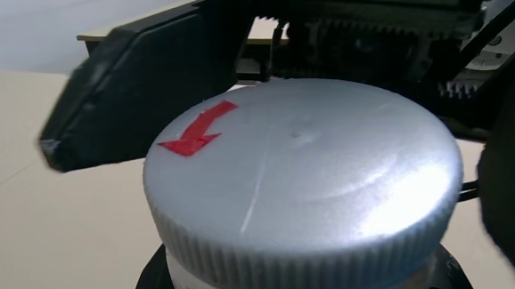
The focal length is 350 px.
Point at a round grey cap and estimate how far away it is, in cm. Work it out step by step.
Location: (305, 190)
Edge pixels: (145, 191), (458, 191)
Size in the image = 458 - 145 = 313 px
True size ~ 5.7 cm
Depth = focal length * true size / size in the image = 350 * 5.7 / 313 = 6.4 cm
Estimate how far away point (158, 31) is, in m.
0.088
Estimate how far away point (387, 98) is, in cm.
8.3
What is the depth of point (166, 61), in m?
0.094
